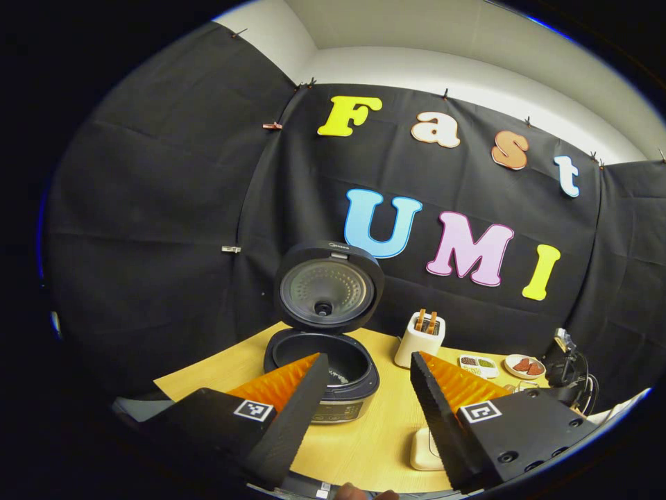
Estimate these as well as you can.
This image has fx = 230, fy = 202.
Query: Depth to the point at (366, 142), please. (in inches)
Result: 39.7 inches, roughly.
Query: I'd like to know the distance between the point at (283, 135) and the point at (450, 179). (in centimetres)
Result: Best guess: 92.5 centimetres.
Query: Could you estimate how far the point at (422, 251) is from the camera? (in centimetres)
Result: Estimated at 91.1 centimetres.
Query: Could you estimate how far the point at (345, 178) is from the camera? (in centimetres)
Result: It's about 104.0 centimetres away.
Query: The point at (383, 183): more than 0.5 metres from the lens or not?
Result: Yes.
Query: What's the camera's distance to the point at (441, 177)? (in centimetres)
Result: It's roughly 88.3 centimetres from the lens.
